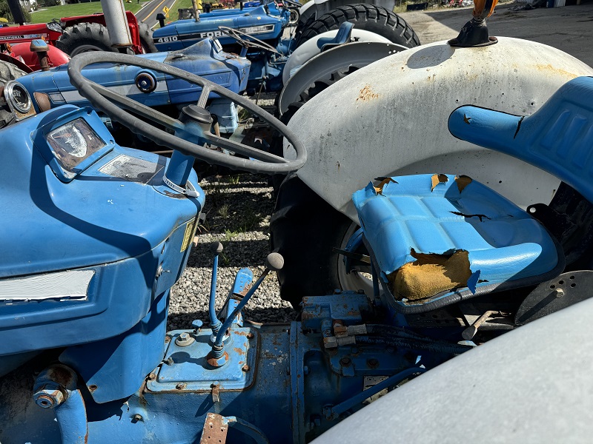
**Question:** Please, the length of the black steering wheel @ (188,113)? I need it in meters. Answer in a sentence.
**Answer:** The longest side of the black steering wheel @ (188,113) is approximately 0.44 metres.

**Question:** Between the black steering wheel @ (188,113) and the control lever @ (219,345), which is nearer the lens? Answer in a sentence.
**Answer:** Out of the control lever @ (219,345) and the black steering wheel @ (188,113), closest to the camera is the black steering wheel.

